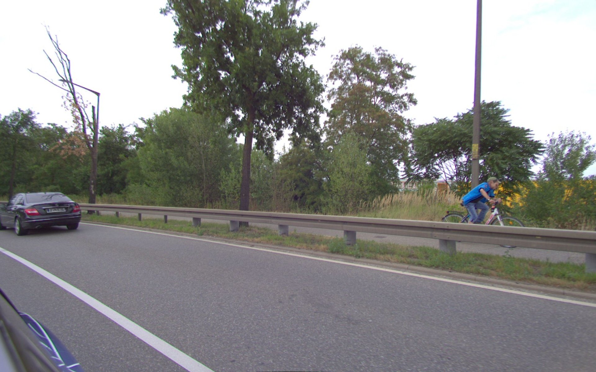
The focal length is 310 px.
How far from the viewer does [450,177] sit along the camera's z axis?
14954 millimetres

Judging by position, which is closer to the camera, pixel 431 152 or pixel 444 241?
pixel 444 241

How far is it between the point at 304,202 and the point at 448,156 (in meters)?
9.24

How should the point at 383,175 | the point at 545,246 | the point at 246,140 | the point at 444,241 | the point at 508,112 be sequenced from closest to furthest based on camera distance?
1. the point at 545,246
2. the point at 444,241
3. the point at 246,140
4. the point at 508,112
5. the point at 383,175

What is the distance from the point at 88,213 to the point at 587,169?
23.8 meters

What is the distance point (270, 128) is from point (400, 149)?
12.4 metres

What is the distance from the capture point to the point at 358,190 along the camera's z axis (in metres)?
18.1

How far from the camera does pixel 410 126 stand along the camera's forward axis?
1012 inches

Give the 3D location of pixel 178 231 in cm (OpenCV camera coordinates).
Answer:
(-445, 175, 1194)

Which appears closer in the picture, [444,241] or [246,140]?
[444,241]

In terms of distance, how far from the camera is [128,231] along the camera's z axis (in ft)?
39.9

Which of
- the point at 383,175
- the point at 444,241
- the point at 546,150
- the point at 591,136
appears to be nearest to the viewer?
the point at 444,241

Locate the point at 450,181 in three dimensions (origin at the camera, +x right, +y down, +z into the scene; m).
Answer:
(7.62, -0.16, 14.97)

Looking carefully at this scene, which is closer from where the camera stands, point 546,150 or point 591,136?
point 546,150

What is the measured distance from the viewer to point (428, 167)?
1428cm

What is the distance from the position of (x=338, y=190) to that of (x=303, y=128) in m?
9.62

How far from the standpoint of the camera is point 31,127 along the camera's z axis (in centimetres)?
2463

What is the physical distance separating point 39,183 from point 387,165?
170 feet

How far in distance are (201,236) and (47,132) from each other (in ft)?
167

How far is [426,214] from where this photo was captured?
11.5 metres

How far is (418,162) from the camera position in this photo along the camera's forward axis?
15.5 metres

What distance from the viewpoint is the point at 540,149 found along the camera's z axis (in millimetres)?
12729

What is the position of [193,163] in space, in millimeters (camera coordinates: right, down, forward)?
(-6659, -1397, 20697)
